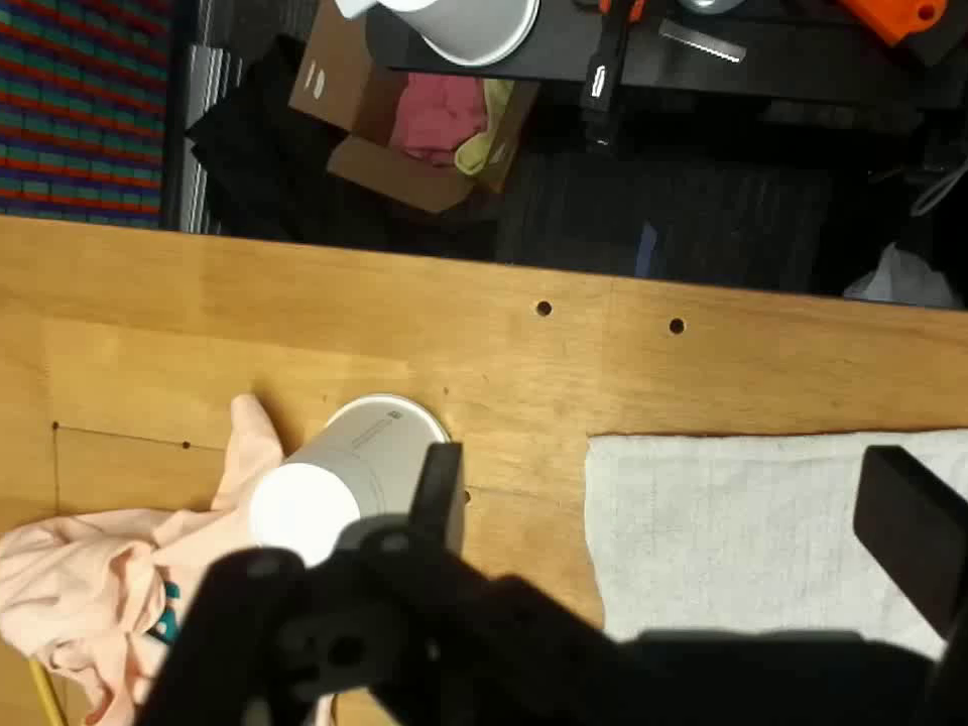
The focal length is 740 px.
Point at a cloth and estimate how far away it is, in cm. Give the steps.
Position in the image: (443, 99)
Edges: (396, 109), (485, 127)
Size in the image = sqrt((485 - 396)**2 + (127 - 109)**2) = 91 px
Real size ~ 15.0 cm
Distance from the camera = focal length * real size / size in the image = 740 * 15.0 / 91 = 122.0 cm
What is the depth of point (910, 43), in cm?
42.2
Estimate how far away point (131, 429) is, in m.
0.530
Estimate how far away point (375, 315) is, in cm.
48.4
